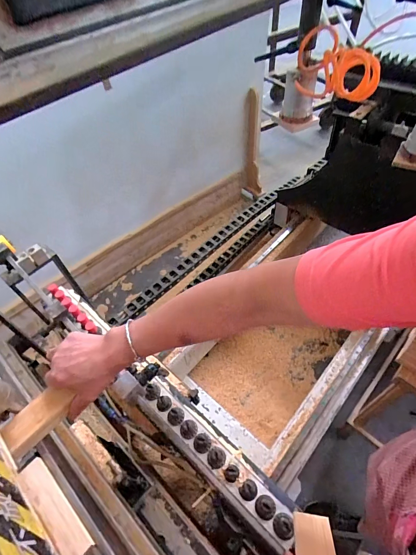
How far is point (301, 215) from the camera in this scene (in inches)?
61.51

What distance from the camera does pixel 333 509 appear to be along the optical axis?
107.6 centimetres

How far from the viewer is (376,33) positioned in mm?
690

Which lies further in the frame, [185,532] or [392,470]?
[185,532]

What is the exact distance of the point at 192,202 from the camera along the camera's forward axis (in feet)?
5.897

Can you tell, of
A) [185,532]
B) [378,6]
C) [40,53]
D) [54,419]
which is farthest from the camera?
[378,6]

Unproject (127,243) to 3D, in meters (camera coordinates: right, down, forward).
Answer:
(-0.426, -0.178, 1.621)

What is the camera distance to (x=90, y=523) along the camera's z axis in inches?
14.44

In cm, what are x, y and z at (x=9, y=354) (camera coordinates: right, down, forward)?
(-43.1, 16.7, 66.6)

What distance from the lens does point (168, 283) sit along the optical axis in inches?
51.23

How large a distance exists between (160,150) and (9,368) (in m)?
1.066

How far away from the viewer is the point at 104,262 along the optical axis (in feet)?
5.178

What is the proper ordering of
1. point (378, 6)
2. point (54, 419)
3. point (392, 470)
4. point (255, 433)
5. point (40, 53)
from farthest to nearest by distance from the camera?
point (255, 433)
point (378, 6)
point (392, 470)
point (54, 419)
point (40, 53)

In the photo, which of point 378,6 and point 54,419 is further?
point 378,6

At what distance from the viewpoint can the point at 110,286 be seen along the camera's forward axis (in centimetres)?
164.2

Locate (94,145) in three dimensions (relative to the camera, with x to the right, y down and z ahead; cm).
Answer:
(-42.7, -49.5, 115.3)

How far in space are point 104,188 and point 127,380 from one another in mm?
1175

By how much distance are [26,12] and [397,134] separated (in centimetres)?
132.5

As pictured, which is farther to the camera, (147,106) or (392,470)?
(147,106)

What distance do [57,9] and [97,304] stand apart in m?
1.521

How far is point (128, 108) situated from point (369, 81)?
71.5 centimetres

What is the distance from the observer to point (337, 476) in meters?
1.127

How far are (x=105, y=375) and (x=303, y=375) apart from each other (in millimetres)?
1147
